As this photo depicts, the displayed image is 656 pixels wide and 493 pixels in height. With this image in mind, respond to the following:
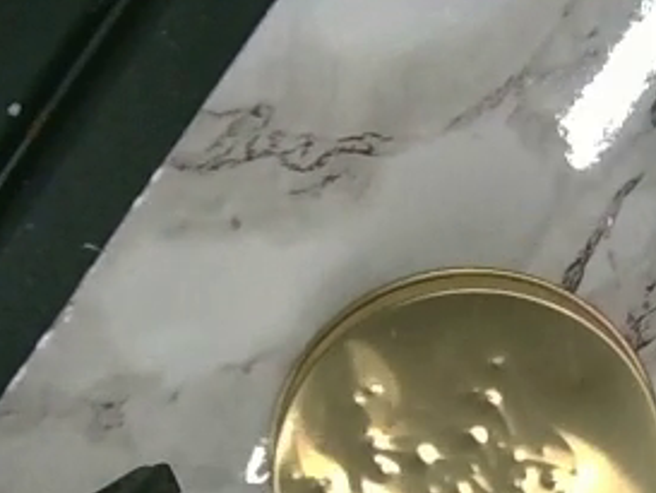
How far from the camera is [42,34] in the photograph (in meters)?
0.191

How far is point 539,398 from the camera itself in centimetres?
18.5

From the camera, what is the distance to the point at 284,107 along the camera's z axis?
7.50 inches

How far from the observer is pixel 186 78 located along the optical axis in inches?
7.51

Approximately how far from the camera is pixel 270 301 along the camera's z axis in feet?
0.648

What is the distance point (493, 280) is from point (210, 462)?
72mm

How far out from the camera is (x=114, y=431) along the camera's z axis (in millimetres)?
205

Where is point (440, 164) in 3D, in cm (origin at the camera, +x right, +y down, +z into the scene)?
(2.3, -1.6, 19.0)

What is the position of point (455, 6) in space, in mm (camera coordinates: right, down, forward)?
(25, -46, 185)

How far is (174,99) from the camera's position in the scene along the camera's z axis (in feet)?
0.630

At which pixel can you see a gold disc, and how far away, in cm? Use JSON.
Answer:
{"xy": [472, 489], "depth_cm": 18.9}

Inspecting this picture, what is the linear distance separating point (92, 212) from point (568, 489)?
0.362 ft

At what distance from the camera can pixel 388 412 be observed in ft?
0.619

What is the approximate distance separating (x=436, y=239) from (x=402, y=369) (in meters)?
0.027
